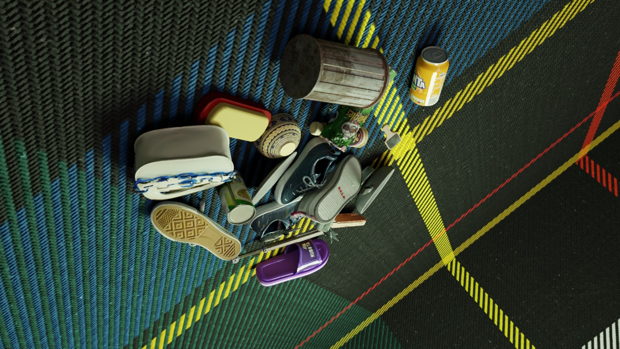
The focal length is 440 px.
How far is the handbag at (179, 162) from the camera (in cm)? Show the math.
Edges: (134, 163), (233, 164)
Real span across the view ≈ 19.7 cm
Span in the image = √((233 − 134)² + (164 − 163)²) = 99 px
Depth = focal length × real span ÷ span in the image = 440 × 19.7 ÷ 99 = 87.6 cm
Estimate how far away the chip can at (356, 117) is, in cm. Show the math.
Edges: (390, 67), (333, 146)
Real span across the view ≈ 22.7 cm
Span in the image = √((390 − 333)² + (146 − 67)²) = 97 px
Depth = focal length × real span ÷ span in the image = 440 × 22.7 ÷ 97 = 103.0 cm
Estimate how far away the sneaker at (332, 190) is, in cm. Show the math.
Edges: (354, 155), (299, 216)
Real span across the view ≈ 22.8 cm
Span in the image = √((354 − 299)² + (216 − 155)²) = 82 px
Depth = focal length × real span ÷ span in the image = 440 × 22.8 ÷ 82 = 122.3 cm
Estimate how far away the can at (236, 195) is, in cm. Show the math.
Edges: (227, 182), (245, 223)
Real span across the view ≈ 10.3 cm
Span in the image = √((245 − 227)² + (223 − 182)²) = 45 px
Depth = focal length × real span ÷ span in the image = 440 × 10.3 ÷ 45 = 100.7 cm
